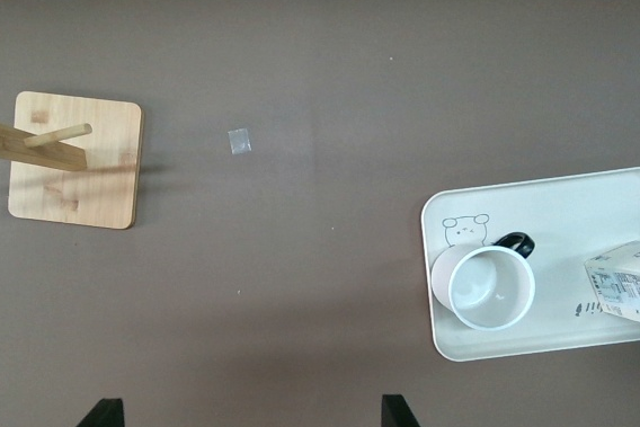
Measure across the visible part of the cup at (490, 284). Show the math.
Real size: about 11.0 cm
Edge pixels: (437, 296), (533, 275)
Size in pixels = sqrt((533 - 437)^2 + (296 - 275)^2) = 98 px
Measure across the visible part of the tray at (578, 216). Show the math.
Real size: about 22.1 cm
Edge pixels: (527, 181), (547, 350)
Size in pixels = sqrt((547 - 527)^2 + (350 - 181)^2) = 170 px
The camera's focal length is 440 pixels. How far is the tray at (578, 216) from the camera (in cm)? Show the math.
Distance = focal length * real size / size in pixels = 440 * 22.1 / 170 = 57.2 cm
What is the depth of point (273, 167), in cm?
55.7
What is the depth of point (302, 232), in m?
0.561
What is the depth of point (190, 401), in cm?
57.5
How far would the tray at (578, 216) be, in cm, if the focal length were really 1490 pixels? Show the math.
Distance = focal length * real size / size in pixels = 1490 * 22.1 / 170 = 193.7 cm
